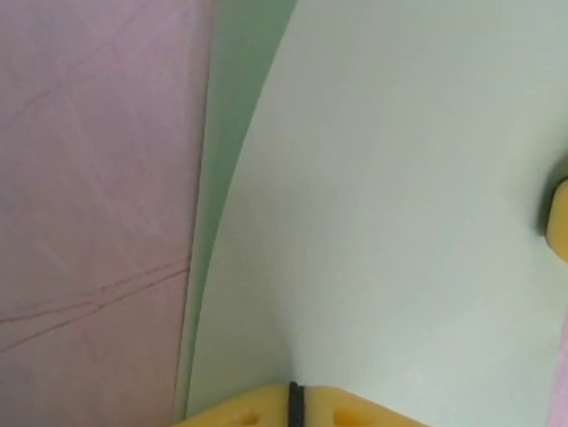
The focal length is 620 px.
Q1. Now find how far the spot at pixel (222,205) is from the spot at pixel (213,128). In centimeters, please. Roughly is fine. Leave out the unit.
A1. 1

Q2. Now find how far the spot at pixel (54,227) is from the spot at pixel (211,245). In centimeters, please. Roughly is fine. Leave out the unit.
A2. 2

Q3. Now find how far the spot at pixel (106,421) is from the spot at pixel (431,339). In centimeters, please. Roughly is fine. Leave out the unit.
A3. 6

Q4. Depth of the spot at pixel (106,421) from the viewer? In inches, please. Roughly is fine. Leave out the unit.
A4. 3

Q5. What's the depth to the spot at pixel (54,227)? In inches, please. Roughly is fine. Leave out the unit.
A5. 3

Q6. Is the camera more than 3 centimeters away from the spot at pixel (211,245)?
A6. yes

